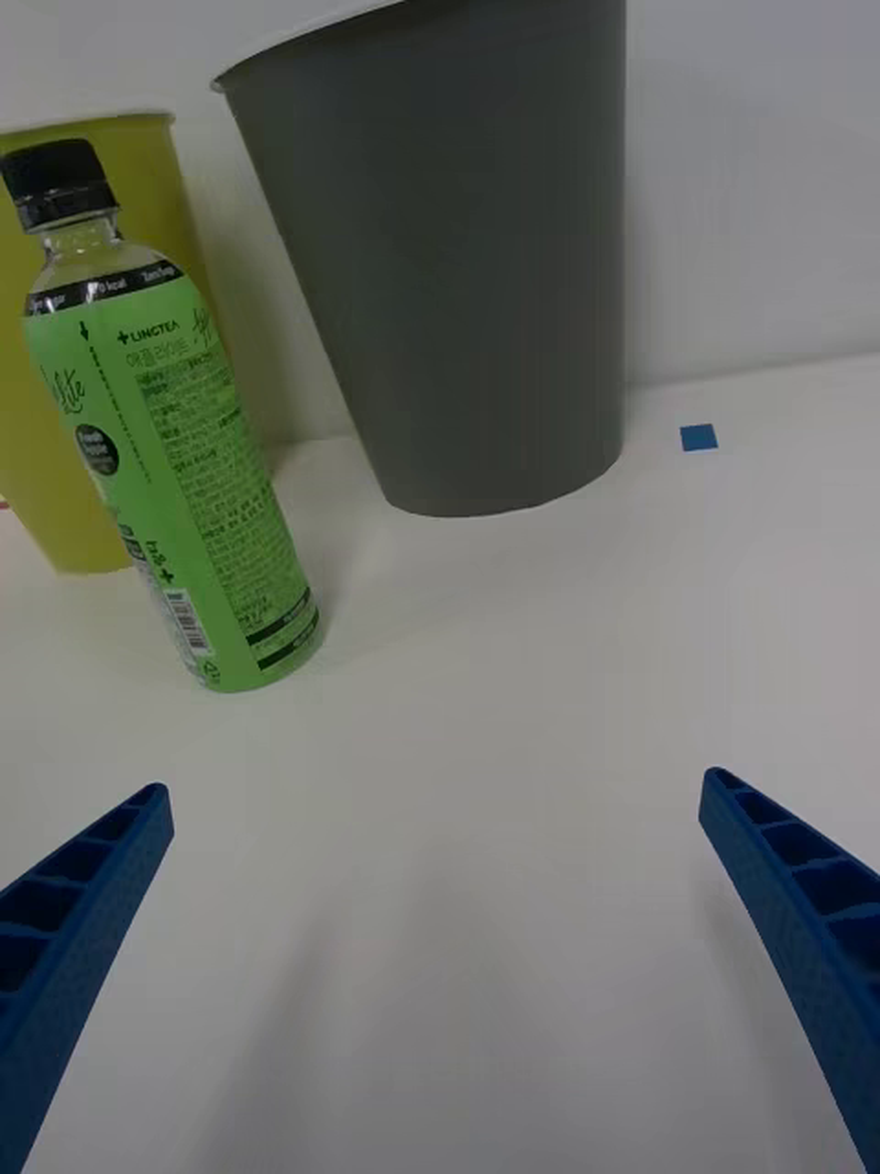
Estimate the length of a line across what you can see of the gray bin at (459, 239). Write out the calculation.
True span: about 17.2 cm
Edges: (290, 258), (624, 258)
Span in the image = 624 - 290 = 334 px
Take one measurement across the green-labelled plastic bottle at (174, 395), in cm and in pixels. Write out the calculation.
True span: about 6.1 cm
Edges: (75, 445), (229, 368)
Span in the image = sqrt((229 - 75)^2 + (445 - 368)^2) = 172 px
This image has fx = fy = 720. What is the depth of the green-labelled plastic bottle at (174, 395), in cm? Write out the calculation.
Distance from the camera = focal length * true span / span in the image = 720 * 6.1 / 172 = 25.5 cm
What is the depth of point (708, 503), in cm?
36.1
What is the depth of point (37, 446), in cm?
40.3
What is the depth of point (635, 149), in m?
0.437
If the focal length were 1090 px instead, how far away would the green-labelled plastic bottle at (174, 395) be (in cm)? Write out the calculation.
Distance from the camera = focal length * true span / span in the image = 1090 * 6.1 / 172 = 38.7 cm
